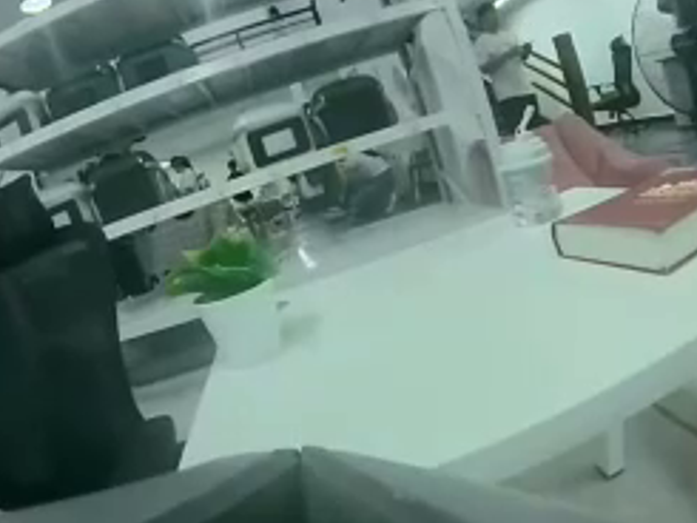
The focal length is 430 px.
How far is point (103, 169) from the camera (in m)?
1.562
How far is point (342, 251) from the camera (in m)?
1.731
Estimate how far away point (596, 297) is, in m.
0.386
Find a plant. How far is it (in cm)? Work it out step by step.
Location: (229, 282)
Edge pixels: (170, 294), (262, 248)
Apparent size = √((262 - 170)² + (294 - 248)²) = 103 px
True size ≈ 13.0 cm
Distance = focal length · true size / apparent size = 430 · 13.0 / 103 = 54.3 cm
